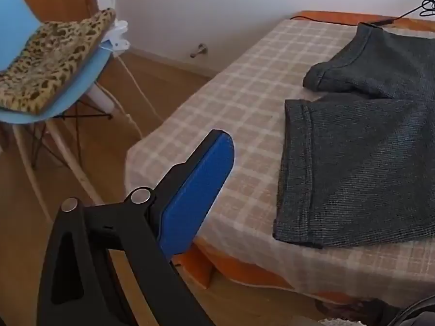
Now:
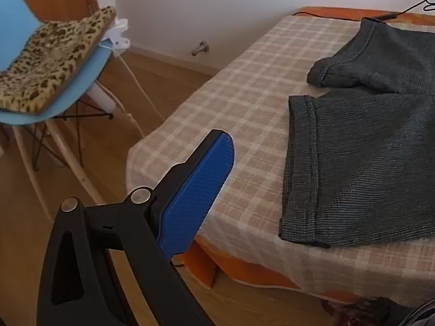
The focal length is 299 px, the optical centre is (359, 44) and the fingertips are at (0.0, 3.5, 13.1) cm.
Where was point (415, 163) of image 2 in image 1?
[407, 167]
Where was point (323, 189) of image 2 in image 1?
[317, 191]
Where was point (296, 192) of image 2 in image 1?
[290, 194]
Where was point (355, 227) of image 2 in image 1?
[347, 229]
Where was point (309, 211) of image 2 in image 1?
[303, 212]
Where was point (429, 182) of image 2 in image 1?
[420, 185]
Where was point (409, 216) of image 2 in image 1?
[399, 218]
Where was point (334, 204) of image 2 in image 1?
[327, 206]
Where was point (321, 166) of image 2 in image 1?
[315, 168]
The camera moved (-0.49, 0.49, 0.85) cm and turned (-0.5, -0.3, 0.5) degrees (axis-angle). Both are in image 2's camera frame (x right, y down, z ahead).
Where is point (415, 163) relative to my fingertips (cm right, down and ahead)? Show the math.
Match in image 1: (407, 167)
Lens distortion: too large to triangulate
Depth by eye ≈ 33.2 cm
Right of the camera ≈ 6.7 cm
Down from the camera ≈ 14.2 cm
From the fingertips = (right, down, depth) - fingertips = (6.7, 14.2, 33.2) - (0.0, 3.5, 13.1) = (6.7, 10.7, 20.1) cm
Is that point where the fingertips would close? no
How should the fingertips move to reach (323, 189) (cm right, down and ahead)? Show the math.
Match in image 1: (317, 191)
Lens distortion: too large to triangulate
Depth by eye ≈ 30.2 cm
Right of the camera ≈ -3.9 cm
Down from the camera ≈ 16.1 cm
From the fingertips = (right, down, depth) - fingertips = (-3.9, 16.1, 30.2) - (0.0, 3.5, 13.1) = (-3.9, 12.6, 17.1) cm
Is that point where the fingertips would close? no
